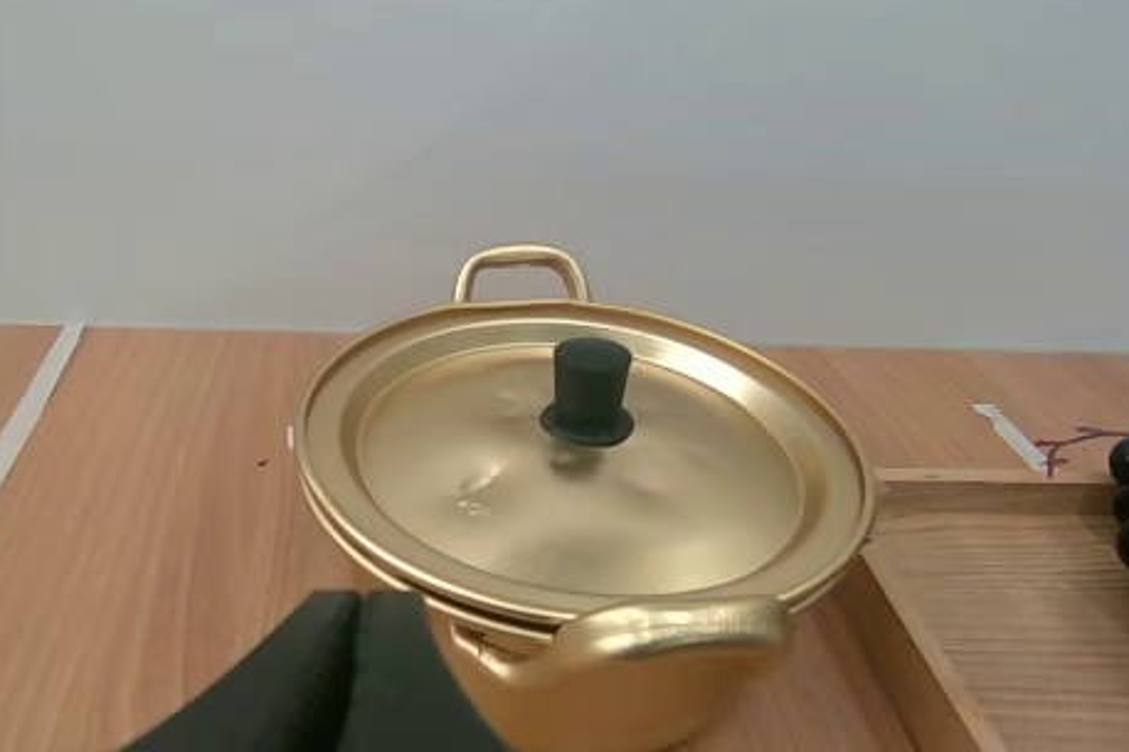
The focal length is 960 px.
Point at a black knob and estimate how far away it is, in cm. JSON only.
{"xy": [585, 415], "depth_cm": 27.5}
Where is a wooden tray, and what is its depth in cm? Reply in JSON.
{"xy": [1029, 662], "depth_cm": 30.5}
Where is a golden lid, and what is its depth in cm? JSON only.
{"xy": [447, 432], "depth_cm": 28.4}
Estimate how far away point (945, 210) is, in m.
0.474
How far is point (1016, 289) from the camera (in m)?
0.499
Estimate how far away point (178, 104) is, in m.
0.425
